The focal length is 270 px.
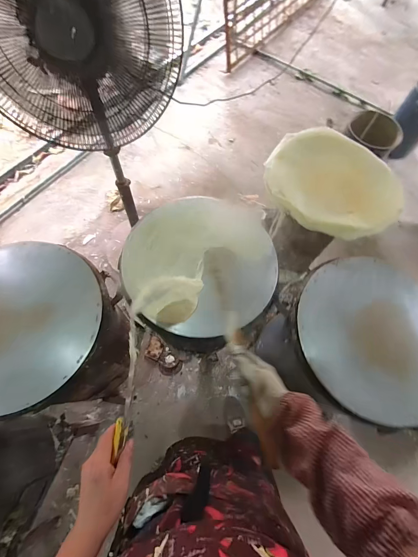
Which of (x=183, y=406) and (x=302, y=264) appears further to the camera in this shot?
(x=183, y=406)

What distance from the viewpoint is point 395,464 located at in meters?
1.374

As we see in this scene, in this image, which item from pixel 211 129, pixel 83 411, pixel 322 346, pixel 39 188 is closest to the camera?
pixel 322 346

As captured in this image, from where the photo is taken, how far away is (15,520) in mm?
710

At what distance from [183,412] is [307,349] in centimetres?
88.5

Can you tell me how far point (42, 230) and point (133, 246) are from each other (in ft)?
4.095

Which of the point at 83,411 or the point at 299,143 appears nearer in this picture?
the point at 299,143

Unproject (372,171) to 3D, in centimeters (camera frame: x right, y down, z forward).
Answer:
(46.5, -30.5, 76.7)

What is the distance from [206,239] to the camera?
689 millimetres

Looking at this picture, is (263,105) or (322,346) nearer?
(322,346)

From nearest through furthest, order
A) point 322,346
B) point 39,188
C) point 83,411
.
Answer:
point 322,346, point 83,411, point 39,188

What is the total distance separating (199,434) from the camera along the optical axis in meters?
1.263

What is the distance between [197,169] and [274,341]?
140.5 centimetres

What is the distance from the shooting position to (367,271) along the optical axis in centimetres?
69.3

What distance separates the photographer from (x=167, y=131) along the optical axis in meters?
2.050

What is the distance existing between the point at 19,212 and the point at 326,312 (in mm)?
1838

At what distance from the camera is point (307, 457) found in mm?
398

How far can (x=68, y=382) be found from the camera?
0.572 m

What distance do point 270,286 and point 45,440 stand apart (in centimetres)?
86.9

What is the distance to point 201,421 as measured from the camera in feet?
4.210

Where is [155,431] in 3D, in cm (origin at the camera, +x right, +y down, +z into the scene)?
(-24.5, 70.5, 122.8)

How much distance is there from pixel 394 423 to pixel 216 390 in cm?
88.5

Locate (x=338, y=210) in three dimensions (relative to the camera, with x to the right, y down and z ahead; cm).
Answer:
(36.6, -19.2, 75.9)
